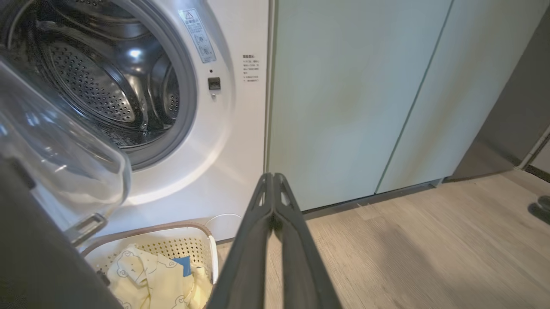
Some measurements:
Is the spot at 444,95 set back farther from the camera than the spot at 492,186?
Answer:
Nope
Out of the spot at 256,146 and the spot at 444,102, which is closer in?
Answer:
The spot at 256,146
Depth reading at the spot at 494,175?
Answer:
Approx. 1083 mm
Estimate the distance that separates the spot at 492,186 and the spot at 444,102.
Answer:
Approx. 776 mm
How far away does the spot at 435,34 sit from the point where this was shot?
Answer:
Approx. 469 mm
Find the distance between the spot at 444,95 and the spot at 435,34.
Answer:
Approx. 210 mm
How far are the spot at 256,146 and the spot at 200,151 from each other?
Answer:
Approx. 122 mm
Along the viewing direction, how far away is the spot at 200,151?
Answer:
Approx. 459 mm
